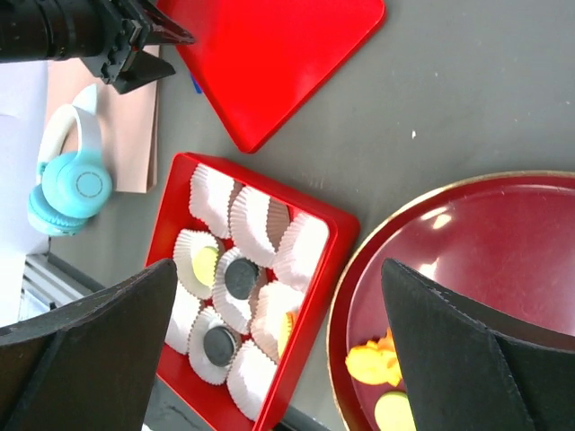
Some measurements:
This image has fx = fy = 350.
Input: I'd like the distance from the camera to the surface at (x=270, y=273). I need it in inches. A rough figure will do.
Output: The camera is 15 in from the surface at (x=270, y=273).
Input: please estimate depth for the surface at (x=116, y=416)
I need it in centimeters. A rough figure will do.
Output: Depth: 10 cm.
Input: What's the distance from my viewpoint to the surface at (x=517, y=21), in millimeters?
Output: Approximately 266 mm.
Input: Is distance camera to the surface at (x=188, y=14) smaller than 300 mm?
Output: no
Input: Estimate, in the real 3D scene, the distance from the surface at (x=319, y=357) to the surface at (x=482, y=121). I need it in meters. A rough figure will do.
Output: About 0.27 m apart.
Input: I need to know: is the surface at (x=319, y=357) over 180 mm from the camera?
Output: yes
